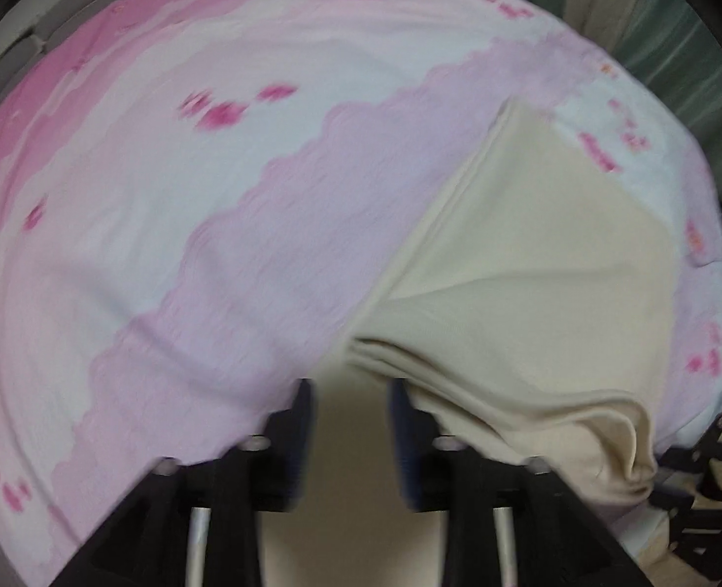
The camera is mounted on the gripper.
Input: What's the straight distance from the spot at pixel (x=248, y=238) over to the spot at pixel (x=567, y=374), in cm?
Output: 23.3 cm.
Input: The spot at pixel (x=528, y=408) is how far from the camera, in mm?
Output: 149 mm.
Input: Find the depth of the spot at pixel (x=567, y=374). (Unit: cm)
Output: 16.8 cm.
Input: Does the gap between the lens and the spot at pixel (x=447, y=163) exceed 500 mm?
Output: No.
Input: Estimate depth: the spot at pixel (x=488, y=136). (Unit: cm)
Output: 23.0 cm.
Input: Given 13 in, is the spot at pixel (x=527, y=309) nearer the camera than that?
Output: Yes.
